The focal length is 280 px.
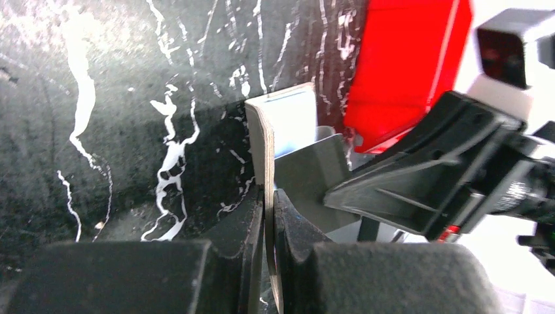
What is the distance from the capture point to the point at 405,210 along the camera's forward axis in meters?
0.215

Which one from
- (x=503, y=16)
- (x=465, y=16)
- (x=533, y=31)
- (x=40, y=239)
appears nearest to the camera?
(x=40, y=239)

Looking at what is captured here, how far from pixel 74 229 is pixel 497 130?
0.237 meters

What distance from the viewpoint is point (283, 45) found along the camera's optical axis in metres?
0.201

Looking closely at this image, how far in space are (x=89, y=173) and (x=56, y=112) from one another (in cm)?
2.9

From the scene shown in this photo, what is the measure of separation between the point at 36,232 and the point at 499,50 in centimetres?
27.5

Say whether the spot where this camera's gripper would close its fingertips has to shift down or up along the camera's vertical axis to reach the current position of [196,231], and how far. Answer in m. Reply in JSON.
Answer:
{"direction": "down", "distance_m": 0.028}

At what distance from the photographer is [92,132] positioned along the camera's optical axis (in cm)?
12.1

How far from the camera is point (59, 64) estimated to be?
0.106 m

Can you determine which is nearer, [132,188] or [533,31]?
[132,188]

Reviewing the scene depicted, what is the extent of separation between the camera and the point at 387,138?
0.261 metres

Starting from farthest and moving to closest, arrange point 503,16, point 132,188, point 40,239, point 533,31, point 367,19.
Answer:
1. point 367,19
2. point 503,16
3. point 533,31
4. point 132,188
5. point 40,239

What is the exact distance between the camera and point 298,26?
0.681 ft

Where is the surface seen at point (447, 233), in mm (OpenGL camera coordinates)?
(127, -53, -202)

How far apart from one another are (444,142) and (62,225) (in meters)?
0.221

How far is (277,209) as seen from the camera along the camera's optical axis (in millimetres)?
107

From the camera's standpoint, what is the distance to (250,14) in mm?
171

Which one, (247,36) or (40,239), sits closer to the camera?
(40,239)

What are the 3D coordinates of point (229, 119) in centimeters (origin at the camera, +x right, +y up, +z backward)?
(-2.7, 2.5, -17.8)

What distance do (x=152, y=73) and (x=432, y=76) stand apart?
8.60 inches

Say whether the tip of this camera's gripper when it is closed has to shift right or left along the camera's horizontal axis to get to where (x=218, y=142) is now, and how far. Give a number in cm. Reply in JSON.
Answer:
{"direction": "left", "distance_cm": 3.1}

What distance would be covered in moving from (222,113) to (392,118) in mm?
165

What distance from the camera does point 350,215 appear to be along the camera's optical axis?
219 millimetres

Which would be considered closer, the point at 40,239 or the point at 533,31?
the point at 40,239

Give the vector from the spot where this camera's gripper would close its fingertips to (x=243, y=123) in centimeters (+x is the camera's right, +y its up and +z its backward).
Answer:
(-1.7, 4.2, -4.0)

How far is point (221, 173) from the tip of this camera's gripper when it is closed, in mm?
47

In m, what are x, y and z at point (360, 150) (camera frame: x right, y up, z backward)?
(0.087, 0.009, -0.278)
